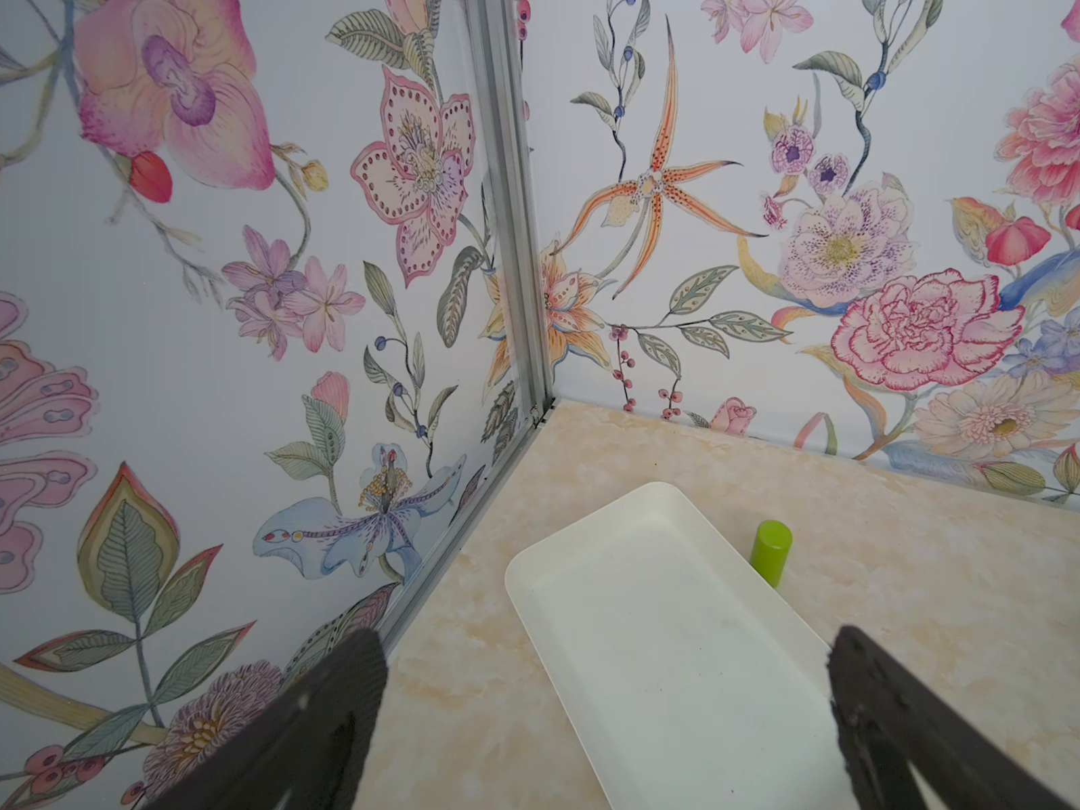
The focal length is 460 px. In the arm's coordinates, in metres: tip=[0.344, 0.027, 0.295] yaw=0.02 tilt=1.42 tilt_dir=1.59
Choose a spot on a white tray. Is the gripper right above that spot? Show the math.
White tray: at (684, 664)
Where the gripper would land: below the picture
Gap right in the picture ≈ 0.062 m
Gap up in the picture ≈ 0.136 m
Picture right, in the arm's axes = (cos(yaw), sin(yaw)) = (cos(0.02), sin(0.02)) = (1.000, 0.020)
Picture up, in the arm's axes = (-sin(yaw), cos(yaw)) = (-0.020, 1.000)
Move = gap right × picture right + gap up × picture up = 0.062 × (1.000, 0.020) + 0.136 × (-0.020, 1.000) = (0.059, 0.137) m
New position = tip + move = (0.344, 0.027) + (0.059, 0.137) = (0.403, 0.164) m
Distance to move = √(0.059² + 0.137²) = 0.149 m
Lined up (within 0.02 m)? 0.149 ≥ 0.02, so no
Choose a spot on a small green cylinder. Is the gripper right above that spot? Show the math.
Small green cylinder: at (774, 537)
Where the gripper would land: below the picture
Gap right in the picture ≈ 0.144 m
Gap up in the picture ≈ 0.208 m
Picture right, in the arm's axes = (cos(yaw), sin(yaw)) = (cos(0.02), sin(0.02)) = (1.000, 0.020)
Picture up, in the arm's axes = (-sin(yaw), cos(yaw)) = (-0.020, 1.000)
Move = gap right × picture right + gap up × picture up = 0.144 × (1.000, 0.020) + 0.208 × (-0.020, 1.000) = (0.140, 0.211) m
New position = tip + move = (0.344, 0.027) + (0.140, 0.211) = (0.484, 0.238) m
Distance to move = √(0.140² + 0.211²) = 0.253 m
Lined up (within 0.02 m)? 0.253 ≥ 0.02, so no
